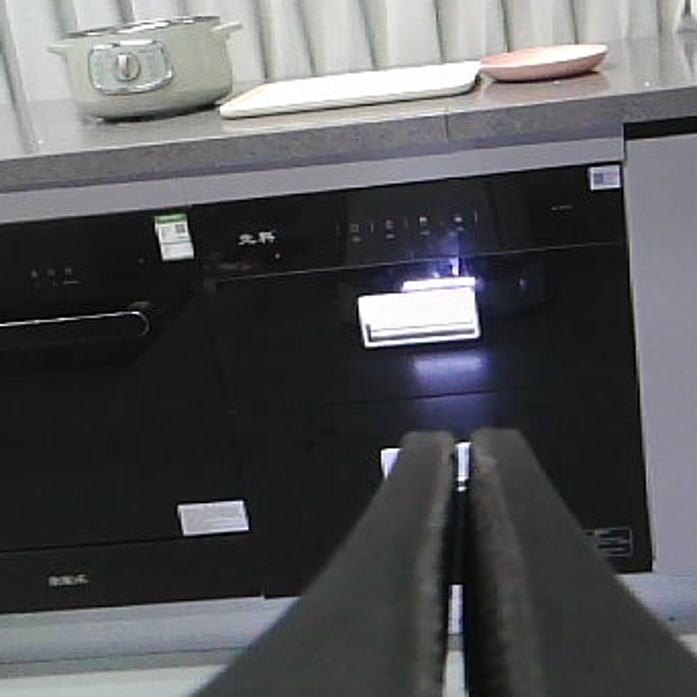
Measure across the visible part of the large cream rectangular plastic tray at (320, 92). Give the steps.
Physical size ≈ 38.0 cm
Edges: (228, 102), (475, 76)
Apparent size = √((475 − 228)² + (102 − 76)²) = 248 px
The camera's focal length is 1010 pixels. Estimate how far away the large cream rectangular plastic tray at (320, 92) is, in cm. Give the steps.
Distance = focal length × physical size ÷ apparent size = 1010 × 38.0 ÷ 248 = 154.8 cm
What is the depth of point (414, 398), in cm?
142.3
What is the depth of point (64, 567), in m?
1.540
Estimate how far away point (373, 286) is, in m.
1.397
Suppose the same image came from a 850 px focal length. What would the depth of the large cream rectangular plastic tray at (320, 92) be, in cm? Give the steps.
Distance = focal length × physical size ÷ apparent size = 850 × 38.0 ÷ 248 = 130.2 cm
